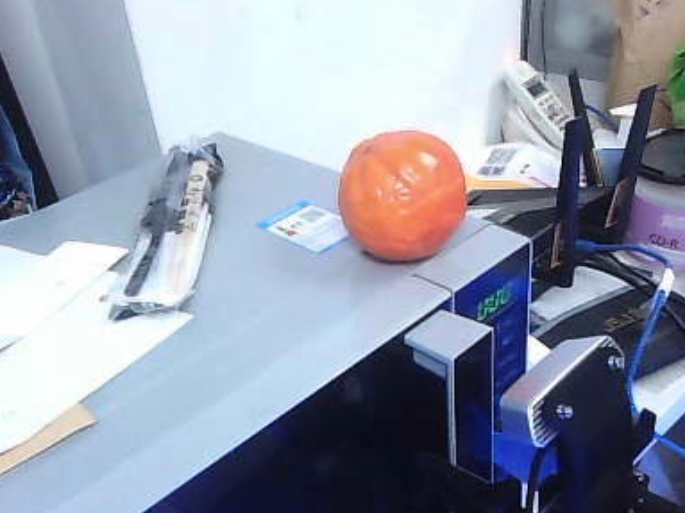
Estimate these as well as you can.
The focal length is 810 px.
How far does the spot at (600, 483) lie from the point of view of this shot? Around 40.5 cm
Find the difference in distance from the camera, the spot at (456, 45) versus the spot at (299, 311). Around 62.5 cm
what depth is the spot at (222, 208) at Around 58.2 cm
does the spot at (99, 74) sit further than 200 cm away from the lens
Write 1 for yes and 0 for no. 0
